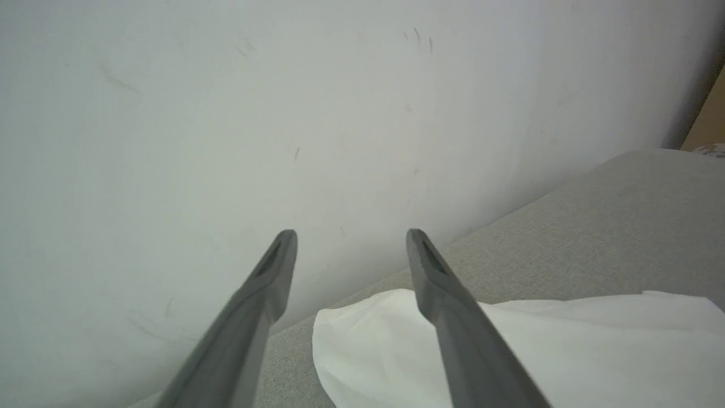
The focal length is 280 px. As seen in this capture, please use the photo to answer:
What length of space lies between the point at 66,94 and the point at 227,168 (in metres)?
0.13

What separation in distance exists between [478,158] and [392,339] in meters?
0.28

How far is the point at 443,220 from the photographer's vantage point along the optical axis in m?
0.44

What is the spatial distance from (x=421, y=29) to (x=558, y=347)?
12.25 inches

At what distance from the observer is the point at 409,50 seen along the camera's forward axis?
29.0 cm

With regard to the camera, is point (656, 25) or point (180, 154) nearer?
point (180, 154)

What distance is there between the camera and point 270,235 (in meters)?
0.33

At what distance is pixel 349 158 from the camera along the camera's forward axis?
1.068 ft

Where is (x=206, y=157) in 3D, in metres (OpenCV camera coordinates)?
(-0.146, -0.038, 0.266)

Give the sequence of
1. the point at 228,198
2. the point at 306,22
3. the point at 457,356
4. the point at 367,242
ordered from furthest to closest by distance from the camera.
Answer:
the point at 367,242 > the point at 228,198 > the point at 306,22 > the point at 457,356

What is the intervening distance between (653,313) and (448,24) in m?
0.33

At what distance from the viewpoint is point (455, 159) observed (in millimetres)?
390

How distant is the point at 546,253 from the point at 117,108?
43.6 centimetres

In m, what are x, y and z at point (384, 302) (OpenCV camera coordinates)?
(0.025, 0.106, 0.281)

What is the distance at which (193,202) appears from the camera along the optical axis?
281 mm

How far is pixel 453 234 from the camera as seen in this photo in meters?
0.47

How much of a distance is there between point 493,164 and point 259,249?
0.36 m

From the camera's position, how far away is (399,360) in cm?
22.8

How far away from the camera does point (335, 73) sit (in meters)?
0.27

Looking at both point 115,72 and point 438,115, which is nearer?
point 115,72

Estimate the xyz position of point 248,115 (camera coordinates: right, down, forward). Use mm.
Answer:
(-104, -77, 262)

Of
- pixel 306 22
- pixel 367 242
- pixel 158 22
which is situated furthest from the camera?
pixel 367 242

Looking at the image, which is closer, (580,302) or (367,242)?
(580,302)
